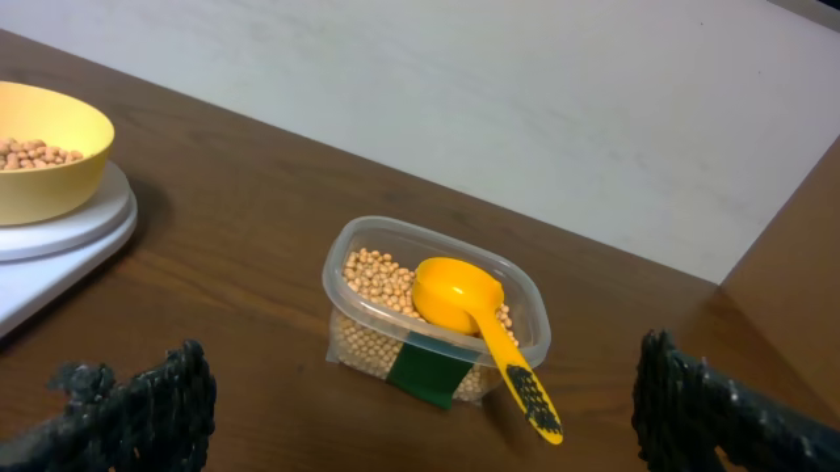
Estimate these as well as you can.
does the yellow scoop at (x=456, y=293) fall within 13 in of gripper tips
Answer yes or no.
Yes
Horizontal and vertical move so the jaws point at the pale-yellow bowl at (x=45, y=116) in inches?
Left by 10.5 in; up by 0.9 in
In this image, how far are the gripper's fingertips from the white scale at (x=54, y=249) in inches?
10.8 in
How far is the pale-yellow bowl at (x=45, y=116) beyond where the jaws currently end, along the gripper axis in inches?
9.3 in
